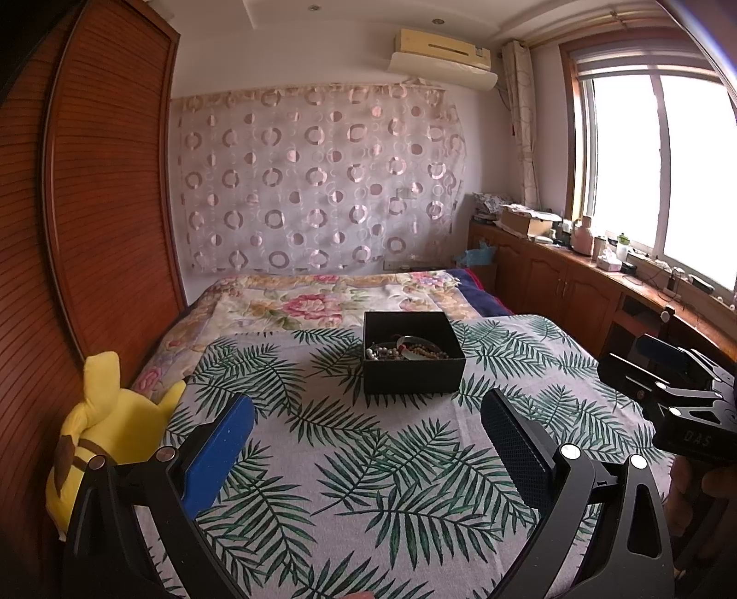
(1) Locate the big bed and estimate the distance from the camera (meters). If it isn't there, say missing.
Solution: (396, 466), 0.26 meters
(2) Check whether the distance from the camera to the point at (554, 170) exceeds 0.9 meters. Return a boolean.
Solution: True
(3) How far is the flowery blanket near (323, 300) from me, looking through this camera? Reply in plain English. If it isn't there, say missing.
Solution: That's 1.30 meters.
